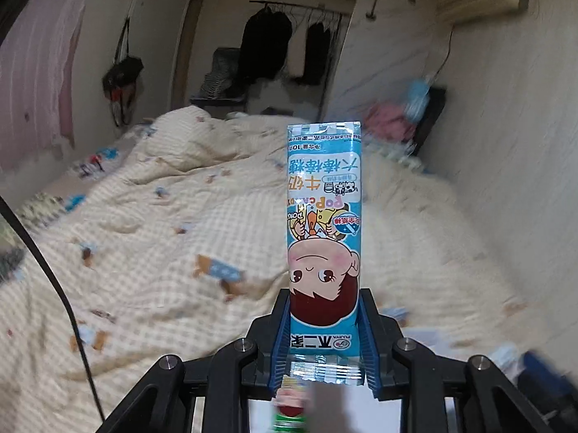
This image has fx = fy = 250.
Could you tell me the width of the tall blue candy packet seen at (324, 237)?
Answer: 1.3 inches
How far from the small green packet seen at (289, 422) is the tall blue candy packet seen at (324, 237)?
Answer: 7.9 inches
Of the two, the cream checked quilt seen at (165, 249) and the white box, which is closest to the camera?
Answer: The white box
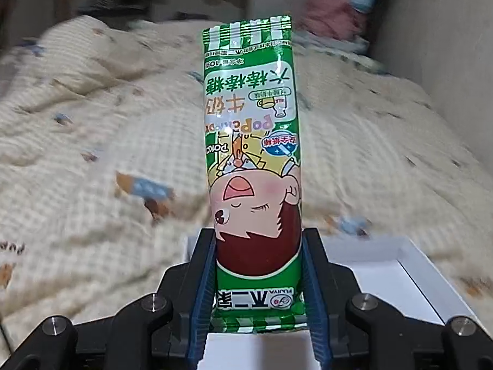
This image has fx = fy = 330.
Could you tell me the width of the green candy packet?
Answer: 1.3 inches
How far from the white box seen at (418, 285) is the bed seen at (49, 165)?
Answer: 21.0 inches
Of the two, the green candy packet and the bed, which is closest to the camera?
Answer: The green candy packet
